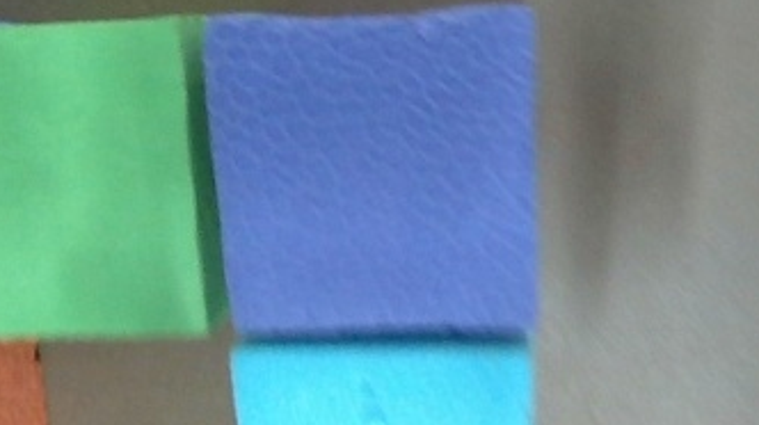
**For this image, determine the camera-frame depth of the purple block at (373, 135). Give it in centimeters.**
about 15.6 cm

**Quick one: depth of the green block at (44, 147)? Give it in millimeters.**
about 158 mm

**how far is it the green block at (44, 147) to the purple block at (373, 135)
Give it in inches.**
about 2.3 in

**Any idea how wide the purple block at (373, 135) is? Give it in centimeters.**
about 5.7 cm

